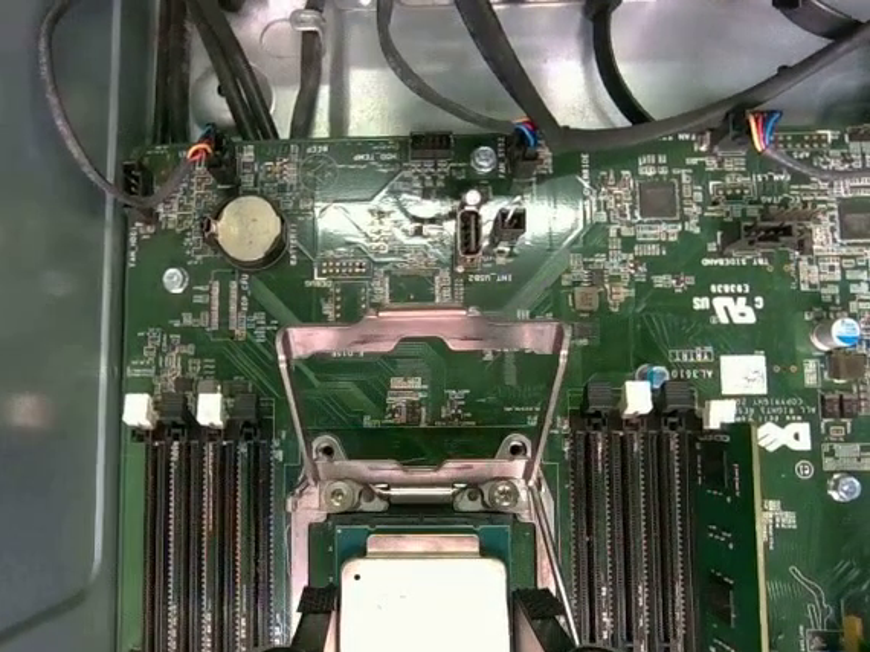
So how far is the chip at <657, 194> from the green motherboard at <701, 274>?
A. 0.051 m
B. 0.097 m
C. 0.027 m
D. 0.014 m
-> C
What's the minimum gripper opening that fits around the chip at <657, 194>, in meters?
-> 0.012 m
